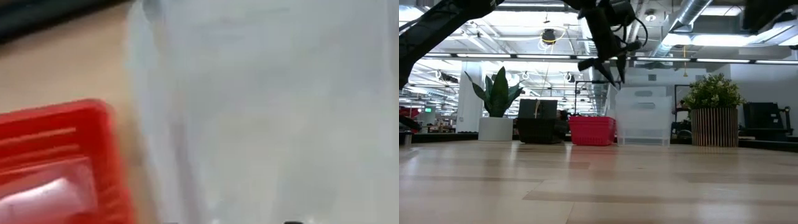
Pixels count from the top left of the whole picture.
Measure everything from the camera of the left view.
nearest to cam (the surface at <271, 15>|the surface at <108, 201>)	the surface at <108, 201>
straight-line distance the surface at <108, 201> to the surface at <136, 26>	11.9 cm
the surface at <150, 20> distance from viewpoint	30.3 cm
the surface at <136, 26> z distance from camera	29.9 cm
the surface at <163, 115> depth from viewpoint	29.0 cm
